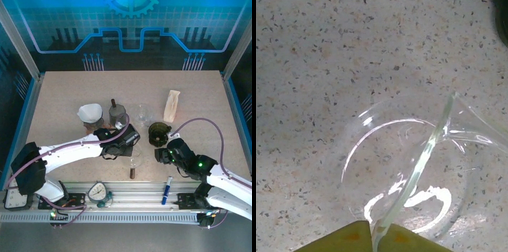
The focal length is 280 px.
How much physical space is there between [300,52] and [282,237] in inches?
4.82

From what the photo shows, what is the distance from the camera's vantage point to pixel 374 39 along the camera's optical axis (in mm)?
187

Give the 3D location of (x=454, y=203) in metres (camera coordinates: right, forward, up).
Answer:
(0.051, 0.197, -0.055)

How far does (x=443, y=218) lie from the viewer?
0.196 metres

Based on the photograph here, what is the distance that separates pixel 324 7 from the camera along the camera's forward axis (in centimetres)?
18.1

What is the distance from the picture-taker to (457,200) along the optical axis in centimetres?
19.7

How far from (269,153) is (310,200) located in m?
0.041

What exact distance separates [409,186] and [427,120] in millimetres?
48

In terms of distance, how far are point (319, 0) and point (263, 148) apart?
0.335 ft

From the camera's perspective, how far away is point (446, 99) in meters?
0.196

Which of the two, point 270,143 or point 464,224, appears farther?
point 464,224

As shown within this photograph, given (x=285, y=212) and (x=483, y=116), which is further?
(x=483, y=116)

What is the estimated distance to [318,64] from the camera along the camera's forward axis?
181mm

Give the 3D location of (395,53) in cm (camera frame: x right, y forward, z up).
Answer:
(0.9, 18.9, 4.9)

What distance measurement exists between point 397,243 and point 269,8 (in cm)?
16.5

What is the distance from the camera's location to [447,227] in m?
0.196

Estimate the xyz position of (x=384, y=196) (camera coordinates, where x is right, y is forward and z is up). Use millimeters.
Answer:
(2, 190, -49)

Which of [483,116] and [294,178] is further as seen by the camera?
[483,116]

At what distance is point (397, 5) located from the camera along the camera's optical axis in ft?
0.619

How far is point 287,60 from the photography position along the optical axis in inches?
7.00

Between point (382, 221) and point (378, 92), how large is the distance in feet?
0.288
